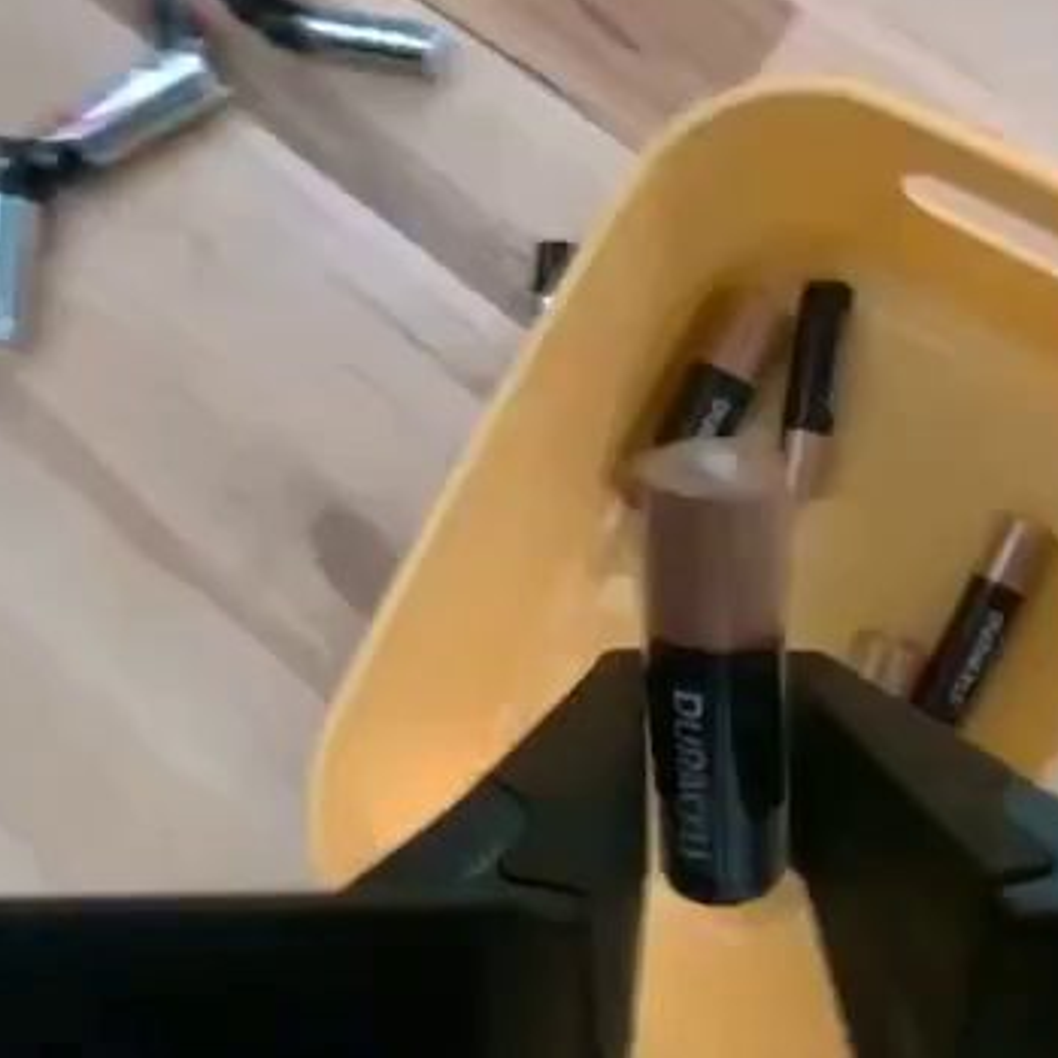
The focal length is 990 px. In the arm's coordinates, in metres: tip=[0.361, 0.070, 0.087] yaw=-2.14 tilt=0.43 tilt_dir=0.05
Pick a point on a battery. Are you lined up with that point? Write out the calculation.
Battery: pixel (713, 680)
Going straight down, the gripper lands at: (729, 691)
Offset right in the image ≈ 0.003 m
Offset up in the image ≈ 0.005 m
Image right, in the arm's axes = (cos(yaw), sin(yaw)) = (cos(-2.14), sin(-2.14)) = (-0.539, -0.842)
Image up, in the arm's axes = (-sin(yaw), cos(yaw)) = (0.842, -0.539)
Move = offset right * image right + offset up * image up = 0.003 * (-0.539, -0.842) + 0.005 * (0.842, -0.539) = (0.003, -0.005) m
Goal = tip + move = (0.361, 0.070) + (0.003, -0.005) = (0.364, 0.065) m
Distance to move = sqrt(0.003^2 + (-0.005)^2) = 0.006 m
Lined up (within 0.02 m)? 0.006 < 0.02, so yes
